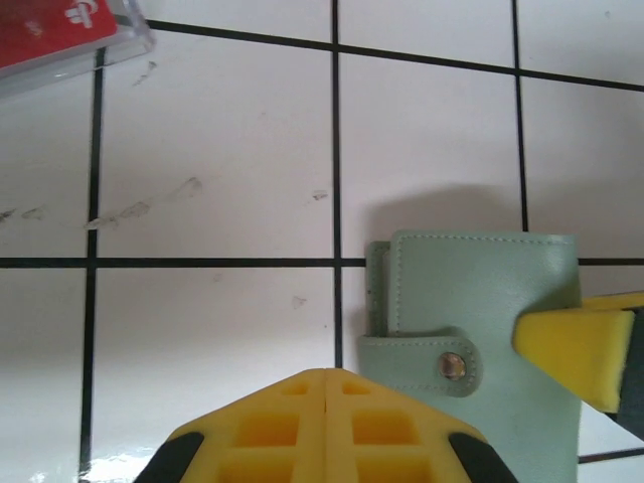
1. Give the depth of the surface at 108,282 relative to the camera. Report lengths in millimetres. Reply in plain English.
Around 154 millimeters.
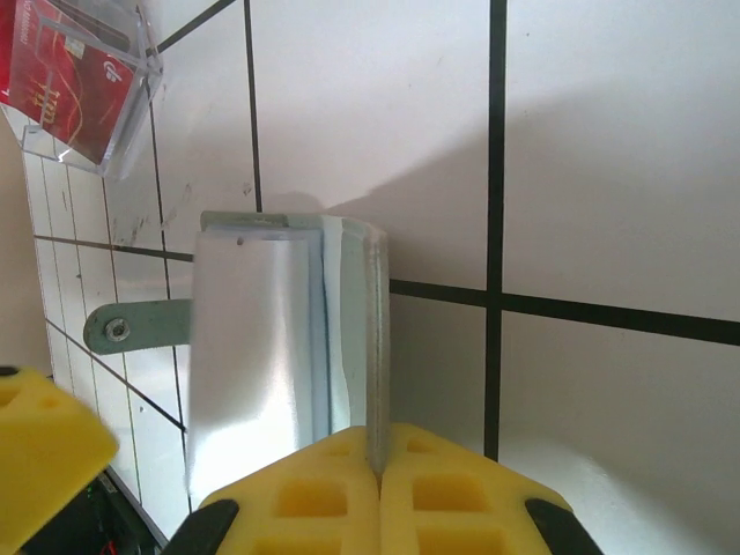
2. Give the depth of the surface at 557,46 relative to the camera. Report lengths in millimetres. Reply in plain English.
Around 87 millimeters.
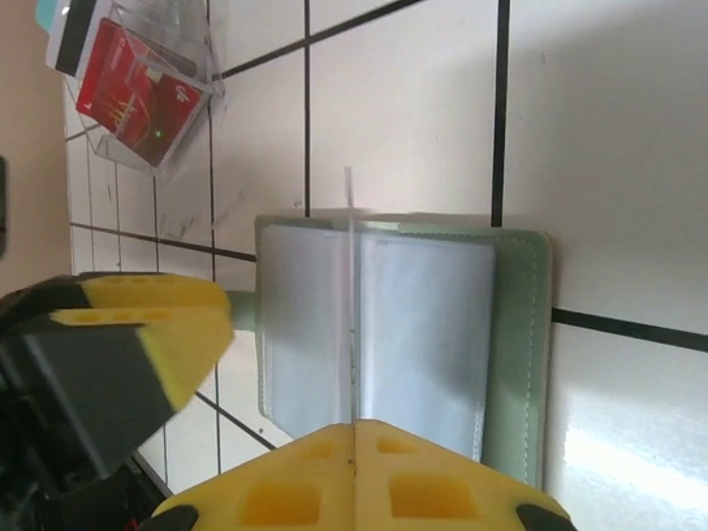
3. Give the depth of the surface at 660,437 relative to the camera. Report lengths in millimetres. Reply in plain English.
Around 125 millimeters.
